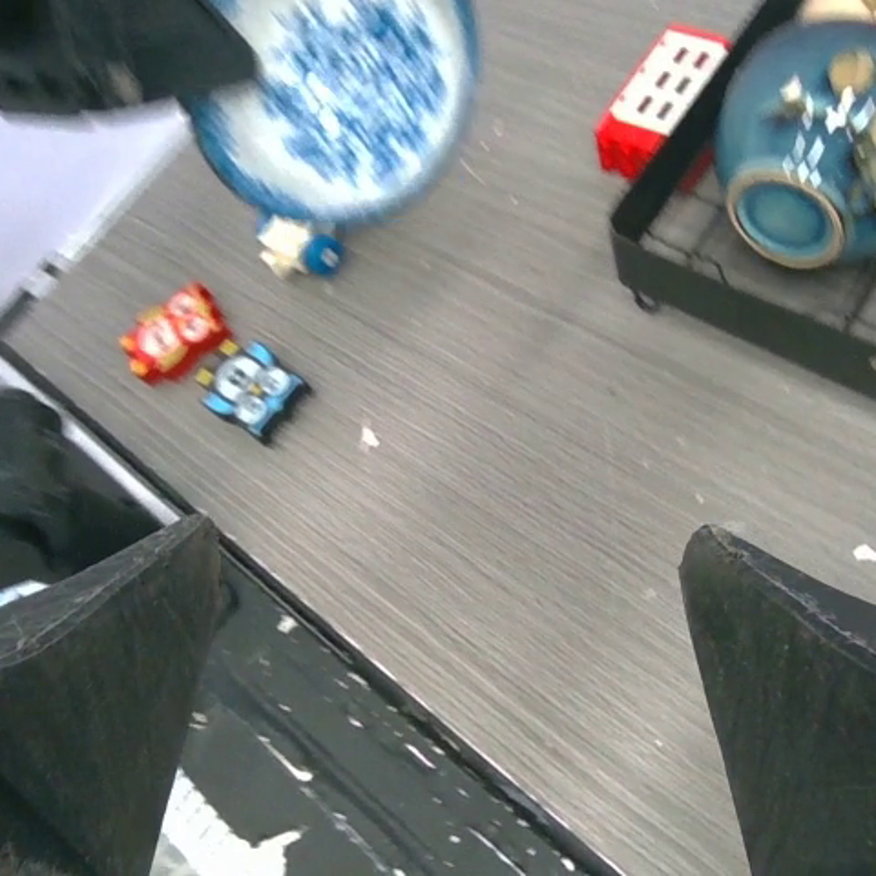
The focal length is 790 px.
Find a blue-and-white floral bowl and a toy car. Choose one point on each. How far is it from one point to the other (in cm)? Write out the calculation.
Blue-and-white floral bowl: at (327, 141), depth ~ 33.4 cm
Toy car: at (256, 391), depth ~ 49.9 cm
Difference across the image ~ 12.0 cm
Depth difference = 49.9 - 33.4 = 16.5 cm
Distance = sqrt(difference across the image**2 + depth difference**2) = sqrt(12.0**2 + 16.5**2) = 20.4 cm
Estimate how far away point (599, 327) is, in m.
0.472
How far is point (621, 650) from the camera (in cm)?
39.6
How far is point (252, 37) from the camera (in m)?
0.318
